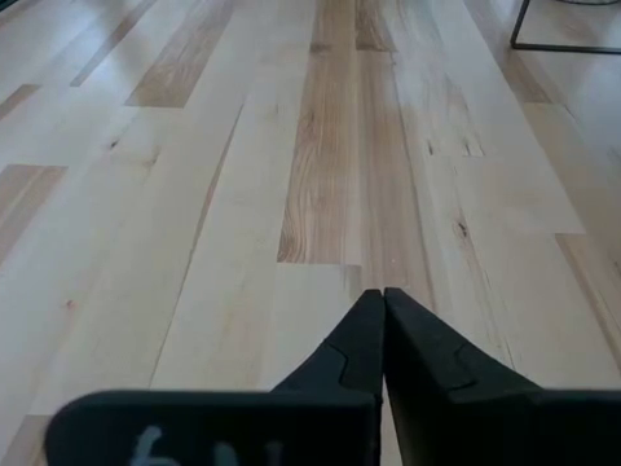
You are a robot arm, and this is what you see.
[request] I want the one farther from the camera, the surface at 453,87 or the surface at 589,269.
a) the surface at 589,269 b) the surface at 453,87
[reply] b
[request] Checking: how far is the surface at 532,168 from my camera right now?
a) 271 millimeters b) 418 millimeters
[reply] a
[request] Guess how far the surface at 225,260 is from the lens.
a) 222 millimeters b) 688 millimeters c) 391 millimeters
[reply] a
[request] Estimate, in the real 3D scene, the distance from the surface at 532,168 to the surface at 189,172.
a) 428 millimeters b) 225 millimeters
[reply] b
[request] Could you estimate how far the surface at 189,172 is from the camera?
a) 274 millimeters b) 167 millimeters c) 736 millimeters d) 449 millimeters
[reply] a
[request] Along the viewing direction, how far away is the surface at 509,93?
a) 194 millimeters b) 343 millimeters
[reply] b
